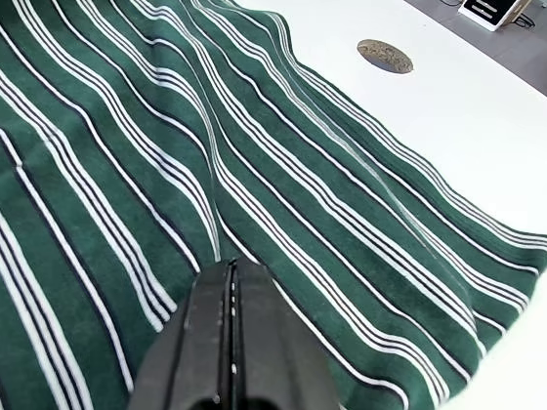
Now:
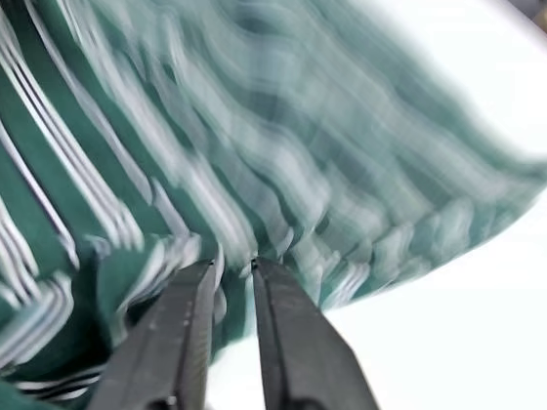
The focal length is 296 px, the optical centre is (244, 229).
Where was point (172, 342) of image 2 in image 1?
on the gripper
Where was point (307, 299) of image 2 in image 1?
on the gripper
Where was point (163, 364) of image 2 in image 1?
on the gripper
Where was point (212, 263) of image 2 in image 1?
on the gripper
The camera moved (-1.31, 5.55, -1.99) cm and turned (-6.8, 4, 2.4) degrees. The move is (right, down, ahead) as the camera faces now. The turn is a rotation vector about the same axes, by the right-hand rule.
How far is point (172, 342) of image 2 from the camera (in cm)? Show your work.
In image 1: it moves with the camera, so can't triangulate
Estimated depth ≈ 6.2 cm
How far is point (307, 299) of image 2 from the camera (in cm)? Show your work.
In image 1: it moves with the camera, so can't triangulate
Estimated depth ≈ 7.2 cm
